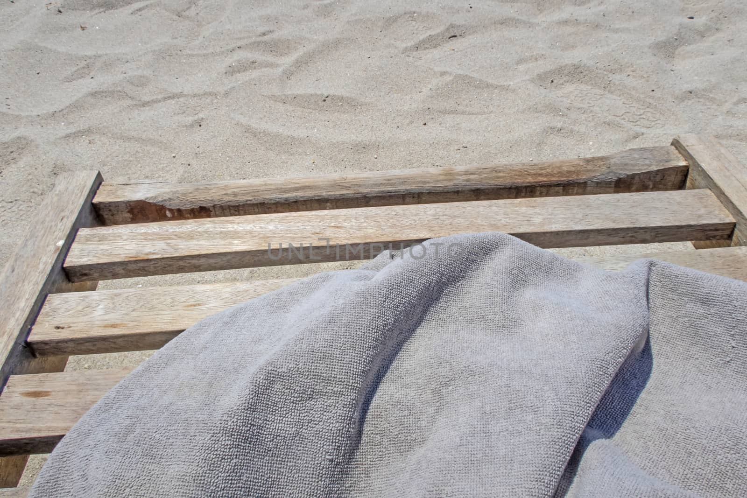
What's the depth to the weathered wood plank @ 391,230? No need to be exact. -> 62 centimetres.
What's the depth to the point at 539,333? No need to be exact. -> 47 centimetres.
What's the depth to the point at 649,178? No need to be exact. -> 68 centimetres.
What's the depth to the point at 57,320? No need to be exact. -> 56 centimetres.
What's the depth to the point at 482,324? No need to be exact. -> 49 centimetres.
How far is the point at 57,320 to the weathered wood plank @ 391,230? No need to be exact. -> Best guess: 28 centimetres.
